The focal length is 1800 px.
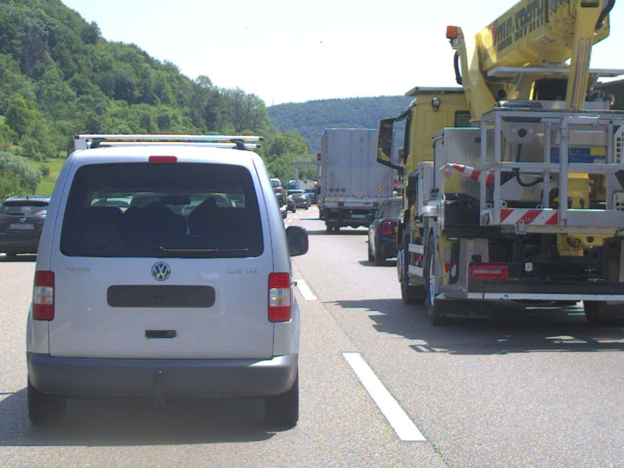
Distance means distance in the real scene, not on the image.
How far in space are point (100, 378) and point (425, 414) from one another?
8.84ft

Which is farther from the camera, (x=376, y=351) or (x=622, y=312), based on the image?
(x=622, y=312)

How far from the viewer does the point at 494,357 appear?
1715 centimetres

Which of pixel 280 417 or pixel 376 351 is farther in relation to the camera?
pixel 376 351

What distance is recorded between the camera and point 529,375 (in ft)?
49.2

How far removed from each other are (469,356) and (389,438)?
5648 mm

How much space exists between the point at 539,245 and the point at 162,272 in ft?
29.6

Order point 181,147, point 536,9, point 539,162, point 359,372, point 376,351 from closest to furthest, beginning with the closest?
point 181,147 < point 359,372 < point 376,351 < point 539,162 < point 536,9

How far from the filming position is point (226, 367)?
10.7 metres

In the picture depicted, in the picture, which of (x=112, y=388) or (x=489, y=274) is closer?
(x=112, y=388)

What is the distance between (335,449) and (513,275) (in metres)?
9.17

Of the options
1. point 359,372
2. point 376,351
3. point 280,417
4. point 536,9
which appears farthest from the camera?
point 536,9

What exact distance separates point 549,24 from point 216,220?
9234 millimetres

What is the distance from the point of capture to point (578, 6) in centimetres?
1818

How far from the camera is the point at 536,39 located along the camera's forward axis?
20.2m

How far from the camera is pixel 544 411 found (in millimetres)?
12682

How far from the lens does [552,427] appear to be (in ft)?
38.4

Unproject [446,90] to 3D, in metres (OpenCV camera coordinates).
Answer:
(1.87, -1.98, 25.14)

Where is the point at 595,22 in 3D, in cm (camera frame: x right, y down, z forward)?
(280, -207, 1789)

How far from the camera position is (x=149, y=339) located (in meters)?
10.7

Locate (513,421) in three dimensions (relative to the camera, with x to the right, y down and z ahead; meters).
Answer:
(1.33, 1.23, 11.99)

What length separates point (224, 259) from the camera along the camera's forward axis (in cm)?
1067

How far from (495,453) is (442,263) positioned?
36.5ft
